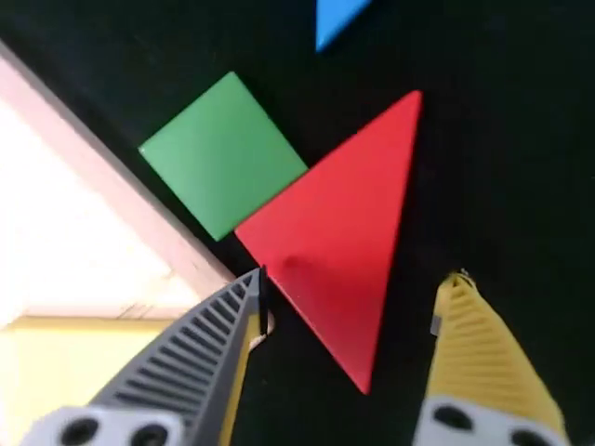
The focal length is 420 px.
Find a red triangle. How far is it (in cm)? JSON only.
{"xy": [344, 252], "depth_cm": 12.8}
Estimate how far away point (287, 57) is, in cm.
12.1
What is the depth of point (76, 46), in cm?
12.0
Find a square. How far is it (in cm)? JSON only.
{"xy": [221, 153], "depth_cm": 12.1}
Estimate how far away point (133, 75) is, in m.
0.12
